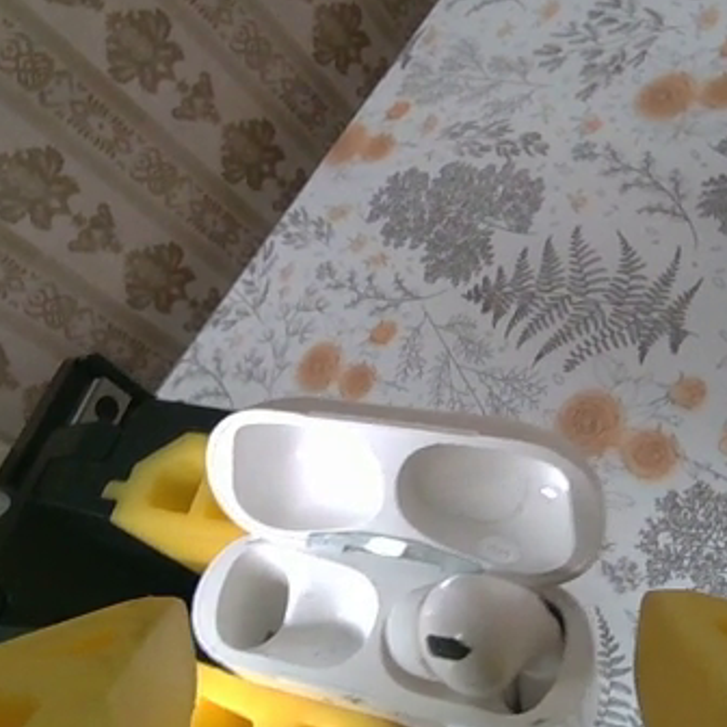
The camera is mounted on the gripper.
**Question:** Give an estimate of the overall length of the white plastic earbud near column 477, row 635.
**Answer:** 23 millimeters.

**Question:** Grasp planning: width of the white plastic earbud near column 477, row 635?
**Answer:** 15 millimeters.

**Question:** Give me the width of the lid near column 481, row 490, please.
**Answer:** 21 millimeters.

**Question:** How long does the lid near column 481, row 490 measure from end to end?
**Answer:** 59 millimeters.

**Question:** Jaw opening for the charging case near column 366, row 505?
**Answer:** 56 millimeters.

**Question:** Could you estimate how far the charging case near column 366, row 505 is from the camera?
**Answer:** 121 millimeters.

